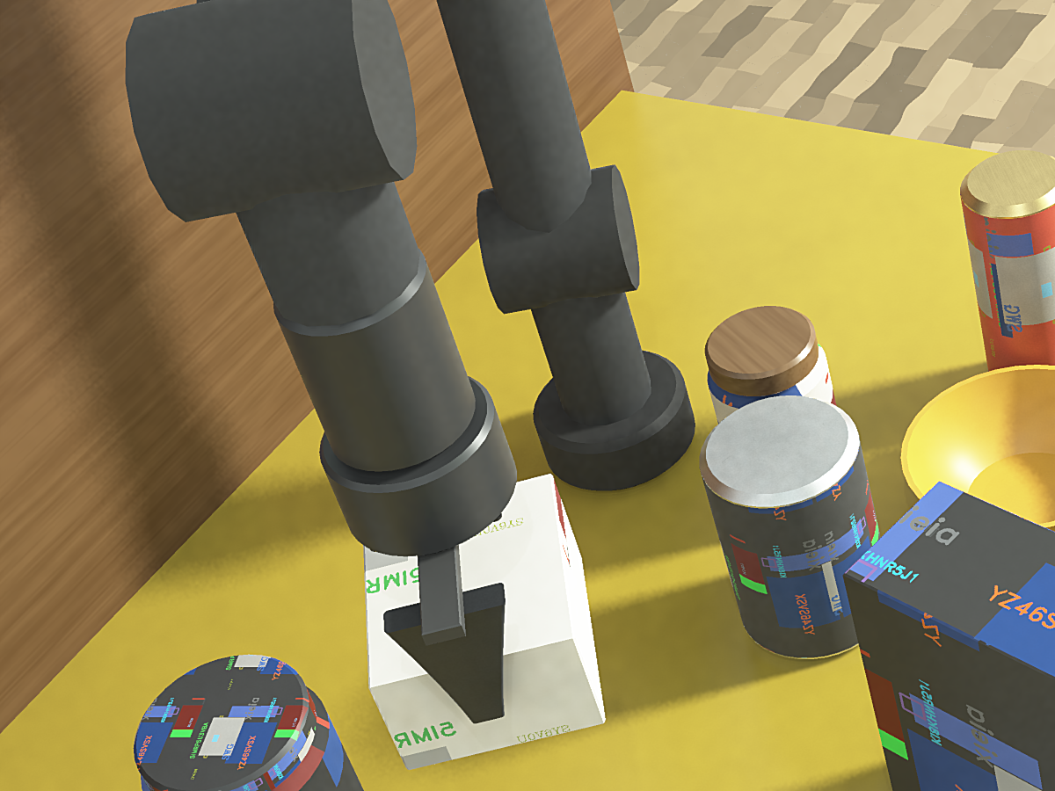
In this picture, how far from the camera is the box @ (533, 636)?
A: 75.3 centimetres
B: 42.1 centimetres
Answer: A: 75.3 centimetres
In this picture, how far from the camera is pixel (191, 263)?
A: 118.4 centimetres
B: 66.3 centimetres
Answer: A: 118.4 centimetres
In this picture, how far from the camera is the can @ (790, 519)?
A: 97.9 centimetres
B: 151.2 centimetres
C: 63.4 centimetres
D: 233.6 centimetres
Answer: A: 97.9 centimetres
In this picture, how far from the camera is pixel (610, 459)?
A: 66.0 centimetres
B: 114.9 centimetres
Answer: B: 114.9 centimetres
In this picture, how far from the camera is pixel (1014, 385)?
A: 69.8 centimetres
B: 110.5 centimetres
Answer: B: 110.5 centimetres
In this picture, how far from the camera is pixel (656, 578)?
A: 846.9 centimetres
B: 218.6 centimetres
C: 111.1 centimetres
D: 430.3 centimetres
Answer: C: 111.1 centimetres
